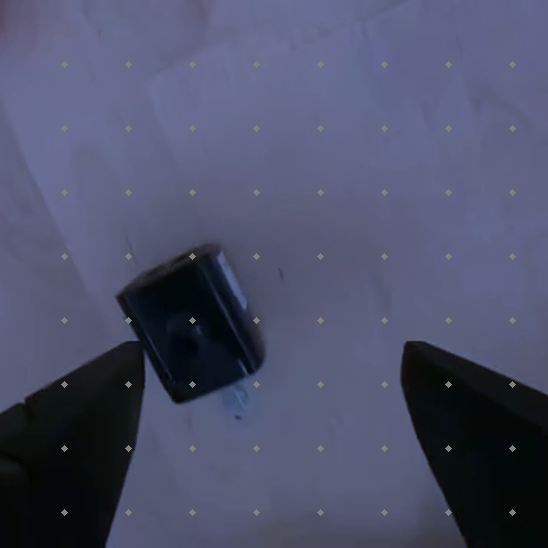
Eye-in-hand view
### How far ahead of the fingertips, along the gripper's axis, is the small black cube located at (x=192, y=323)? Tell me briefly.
Around 3.6 centimeters forward.

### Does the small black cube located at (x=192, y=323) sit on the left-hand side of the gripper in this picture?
yes

